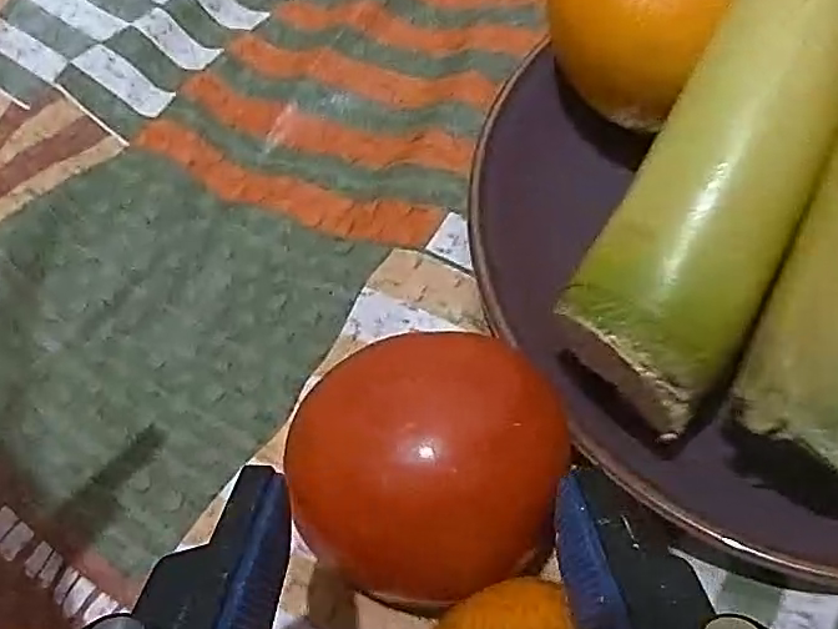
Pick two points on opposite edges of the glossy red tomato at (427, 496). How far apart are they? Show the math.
Physical size ≈ 4.6 cm
Edge pixels: (427, 333), (427, 604)
Apparent size = 604 − 333 = 271 px
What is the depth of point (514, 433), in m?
0.120
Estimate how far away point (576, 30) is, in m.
0.176
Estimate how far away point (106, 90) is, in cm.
24.5
